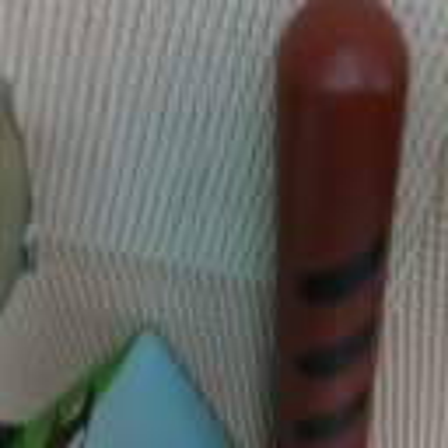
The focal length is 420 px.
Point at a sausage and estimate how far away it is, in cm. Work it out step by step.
Location: (344, 64)
Edge pixels: (278, 224), (390, 224)
Apparent span = 390 − 278 = 112 px
True span ≈ 1.7 cm
Depth = focal length × true span / apparent span = 420 × 1.7 / 112 = 6.4 cm
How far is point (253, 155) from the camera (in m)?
0.078
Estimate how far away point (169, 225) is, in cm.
8.3
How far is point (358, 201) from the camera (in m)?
0.064
